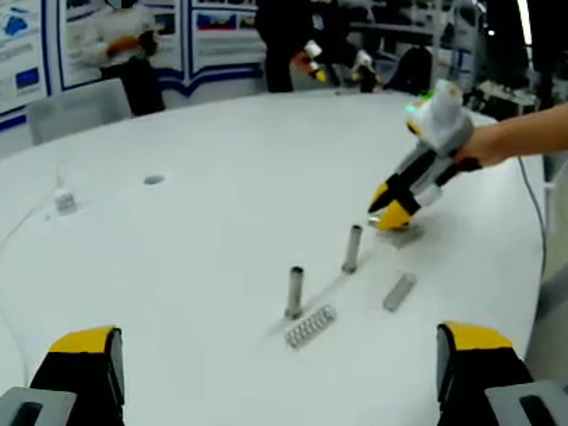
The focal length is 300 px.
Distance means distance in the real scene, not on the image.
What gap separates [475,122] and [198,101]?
2010 millimetres

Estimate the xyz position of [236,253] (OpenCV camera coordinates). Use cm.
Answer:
(-5.6, 4.8, 34.7)

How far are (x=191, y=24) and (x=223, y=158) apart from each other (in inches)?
75.35

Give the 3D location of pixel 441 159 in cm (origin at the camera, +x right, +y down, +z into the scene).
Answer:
(19.3, -6.2, 32.2)

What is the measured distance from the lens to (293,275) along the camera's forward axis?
241 mm

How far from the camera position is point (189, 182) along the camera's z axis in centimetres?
50.2

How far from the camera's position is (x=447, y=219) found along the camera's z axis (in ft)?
1.373

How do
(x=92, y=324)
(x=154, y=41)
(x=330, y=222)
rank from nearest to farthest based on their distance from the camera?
1. (x=92, y=324)
2. (x=330, y=222)
3. (x=154, y=41)

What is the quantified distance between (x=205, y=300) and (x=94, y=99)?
99.1 centimetres

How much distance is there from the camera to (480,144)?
299mm

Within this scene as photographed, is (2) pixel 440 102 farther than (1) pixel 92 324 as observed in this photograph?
Yes

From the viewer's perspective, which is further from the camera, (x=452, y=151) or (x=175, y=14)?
(x=175, y=14)

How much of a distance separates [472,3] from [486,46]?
1.605 m

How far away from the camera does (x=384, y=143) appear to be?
2.372 feet

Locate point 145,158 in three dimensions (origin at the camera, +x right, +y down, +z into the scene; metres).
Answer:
(-0.306, -0.117, 0.598)

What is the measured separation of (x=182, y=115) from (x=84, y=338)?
98.5 cm

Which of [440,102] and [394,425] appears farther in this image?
[440,102]

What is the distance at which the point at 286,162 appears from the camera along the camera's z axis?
23.01 inches

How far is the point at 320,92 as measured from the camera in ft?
4.489

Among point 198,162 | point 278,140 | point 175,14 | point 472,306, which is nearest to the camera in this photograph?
point 472,306

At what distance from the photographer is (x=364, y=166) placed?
584 millimetres

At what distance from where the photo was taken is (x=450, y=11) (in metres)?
1.859

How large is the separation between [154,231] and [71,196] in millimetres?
170
